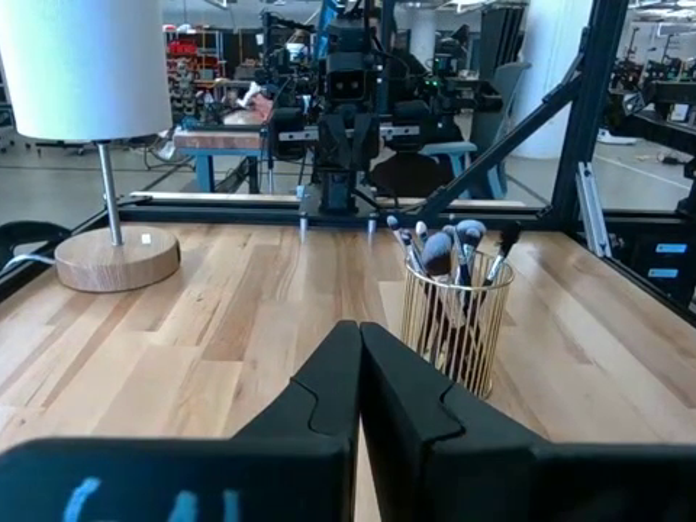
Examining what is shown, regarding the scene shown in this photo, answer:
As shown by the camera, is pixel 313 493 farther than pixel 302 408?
No

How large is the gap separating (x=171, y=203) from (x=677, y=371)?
0.721m

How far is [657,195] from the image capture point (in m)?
3.734

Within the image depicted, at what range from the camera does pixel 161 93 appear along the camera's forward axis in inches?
19.37

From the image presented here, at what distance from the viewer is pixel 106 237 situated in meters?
0.575

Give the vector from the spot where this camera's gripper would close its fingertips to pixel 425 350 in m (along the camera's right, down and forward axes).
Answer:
(0.054, 0.047, 0.246)

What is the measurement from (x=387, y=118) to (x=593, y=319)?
326 millimetres

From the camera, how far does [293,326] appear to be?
46.2 centimetres

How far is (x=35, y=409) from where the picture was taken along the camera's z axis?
33.3cm

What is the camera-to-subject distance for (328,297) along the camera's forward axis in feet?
1.716

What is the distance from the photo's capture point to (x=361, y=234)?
0.730 m

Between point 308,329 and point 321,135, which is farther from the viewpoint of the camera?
point 321,135

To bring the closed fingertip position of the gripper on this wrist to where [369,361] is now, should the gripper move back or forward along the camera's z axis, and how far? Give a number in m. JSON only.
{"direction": "back", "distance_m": 0.022}

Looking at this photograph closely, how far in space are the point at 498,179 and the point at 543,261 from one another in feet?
0.844

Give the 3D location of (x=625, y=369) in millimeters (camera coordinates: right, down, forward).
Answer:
(241, 94, 419)

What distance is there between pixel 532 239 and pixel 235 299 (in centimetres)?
46.6

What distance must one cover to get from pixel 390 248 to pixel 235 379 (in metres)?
0.349

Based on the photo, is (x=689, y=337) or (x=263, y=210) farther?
(x=263, y=210)

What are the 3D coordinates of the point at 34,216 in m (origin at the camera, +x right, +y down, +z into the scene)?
(-2.273, -0.321, 3.258)

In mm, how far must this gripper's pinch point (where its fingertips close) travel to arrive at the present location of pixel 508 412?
292

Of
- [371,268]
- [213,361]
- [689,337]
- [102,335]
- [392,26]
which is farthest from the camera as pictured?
[392,26]

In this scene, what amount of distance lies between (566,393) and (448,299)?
14.7 centimetres

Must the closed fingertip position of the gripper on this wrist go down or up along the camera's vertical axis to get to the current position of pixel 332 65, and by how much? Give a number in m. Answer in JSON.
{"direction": "up", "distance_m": 0.247}

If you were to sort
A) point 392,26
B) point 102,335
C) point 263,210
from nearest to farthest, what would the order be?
point 102,335, point 392,26, point 263,210

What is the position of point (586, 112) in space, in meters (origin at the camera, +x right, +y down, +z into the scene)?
(0.343, -0.214, 0.695)

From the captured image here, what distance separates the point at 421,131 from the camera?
1.942ft

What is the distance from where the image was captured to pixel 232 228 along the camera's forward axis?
0.730 metres
